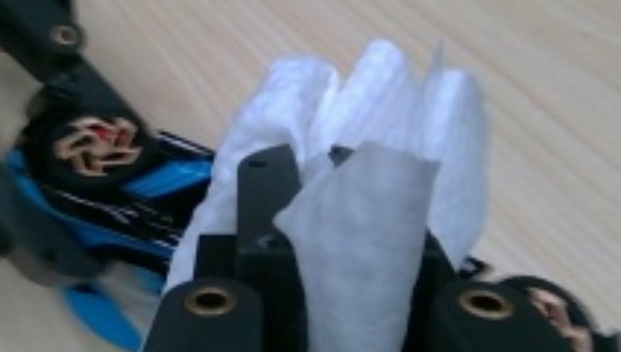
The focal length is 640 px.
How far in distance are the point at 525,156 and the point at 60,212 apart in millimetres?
163

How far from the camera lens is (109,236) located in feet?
0.422

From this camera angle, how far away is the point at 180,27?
25.3 cm

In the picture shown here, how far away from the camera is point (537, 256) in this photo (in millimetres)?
204

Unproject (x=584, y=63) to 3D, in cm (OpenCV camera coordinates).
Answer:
(10.9, -4.6, 26.7)

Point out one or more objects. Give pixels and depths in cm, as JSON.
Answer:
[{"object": "wet wipe", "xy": [373, 183], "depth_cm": 6.8}]

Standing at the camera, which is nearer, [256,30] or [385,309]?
[385,309]

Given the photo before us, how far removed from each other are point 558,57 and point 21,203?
21.8 centimetres

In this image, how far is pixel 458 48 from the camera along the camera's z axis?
26.4cm

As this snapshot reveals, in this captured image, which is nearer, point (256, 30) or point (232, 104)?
point (232, 104)

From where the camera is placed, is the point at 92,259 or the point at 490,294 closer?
the point at 490,294

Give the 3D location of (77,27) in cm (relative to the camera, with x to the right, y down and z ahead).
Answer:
(-5.6, -3.6, 14.8)

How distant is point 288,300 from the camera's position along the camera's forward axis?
77mm

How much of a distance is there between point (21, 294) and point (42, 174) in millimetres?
63

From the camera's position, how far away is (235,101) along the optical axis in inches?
9.08

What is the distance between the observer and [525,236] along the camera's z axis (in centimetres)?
20.9

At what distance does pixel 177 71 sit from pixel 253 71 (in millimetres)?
29

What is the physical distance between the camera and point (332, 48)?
0.255m
